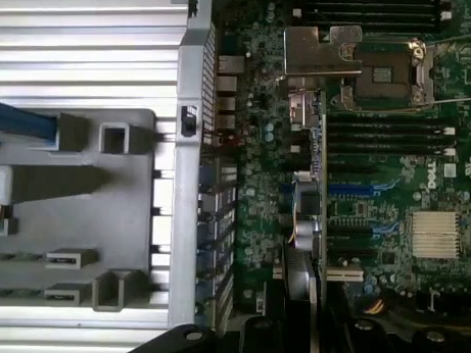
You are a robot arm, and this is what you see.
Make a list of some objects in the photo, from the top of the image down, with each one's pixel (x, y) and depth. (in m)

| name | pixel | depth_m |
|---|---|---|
| blue plastic part | [354, 190] | 0.396 |
| blue plastic part | [377, 230] | 0.382 |
| silver heat sink | [434, 234] | 0.384 |

